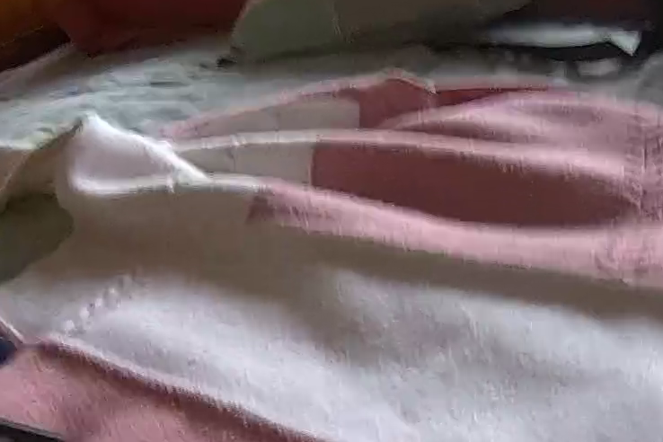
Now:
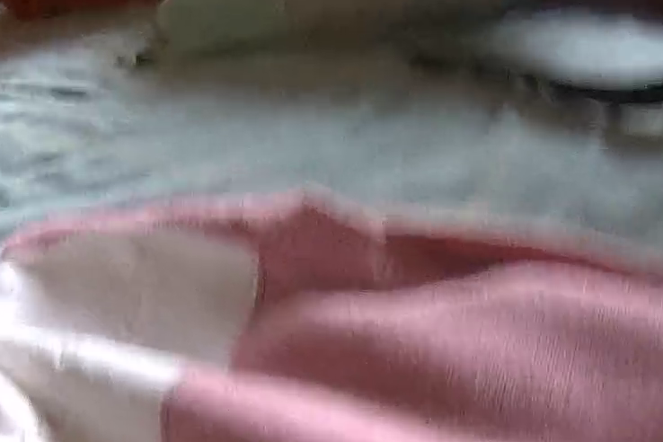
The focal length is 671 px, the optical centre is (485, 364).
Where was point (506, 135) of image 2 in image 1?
[499, 79]
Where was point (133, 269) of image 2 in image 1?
[271, 126]
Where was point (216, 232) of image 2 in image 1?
[331, 98]
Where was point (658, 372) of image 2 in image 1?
[590, 121]
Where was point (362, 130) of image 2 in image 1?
hidden
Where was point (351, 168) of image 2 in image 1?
hidden
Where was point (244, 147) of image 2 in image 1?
hidden
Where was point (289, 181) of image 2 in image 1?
hidden
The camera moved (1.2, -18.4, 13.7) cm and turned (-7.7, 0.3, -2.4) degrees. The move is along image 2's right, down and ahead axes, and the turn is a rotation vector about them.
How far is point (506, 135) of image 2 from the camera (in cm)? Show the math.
Match in image 1: (499, 79)
Lens distortion: too large to triangulate
Estimated depth ≈ 36.1 cm
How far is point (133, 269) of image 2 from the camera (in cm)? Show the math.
Match in image 1: (271, 126)
Lens distortion: too large to triangulate
Estimated depth ≈ 26.0 cm
